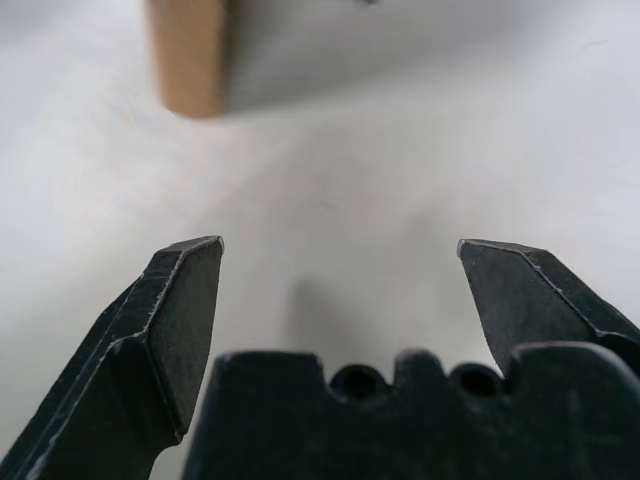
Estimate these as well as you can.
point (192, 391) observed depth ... 2.8 inches.
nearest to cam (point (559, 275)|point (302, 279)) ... Point (559, 275).
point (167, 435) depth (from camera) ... 2.6 inches.
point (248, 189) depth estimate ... 5.9 inches.
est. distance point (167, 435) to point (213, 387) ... 0.9 inches.
